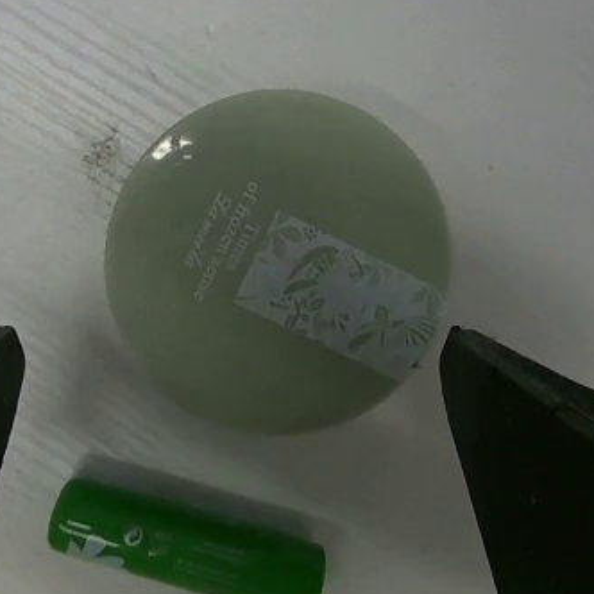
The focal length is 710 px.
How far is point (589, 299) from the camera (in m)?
0.181
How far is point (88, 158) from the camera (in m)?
0.177
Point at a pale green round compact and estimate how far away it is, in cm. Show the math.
Pixel: (278, 256)
Opposite edges: (106, 262), (449, 262)
Apparent size = 449 - 106 = 343 px
Real size: about 7.4 cm
Depth = focal length * real size / apparent size = 710 * 7.4 / 343 = 15.3 cm
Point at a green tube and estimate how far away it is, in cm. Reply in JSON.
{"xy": [188, 548], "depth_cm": 17.0}
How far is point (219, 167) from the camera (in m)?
0.149
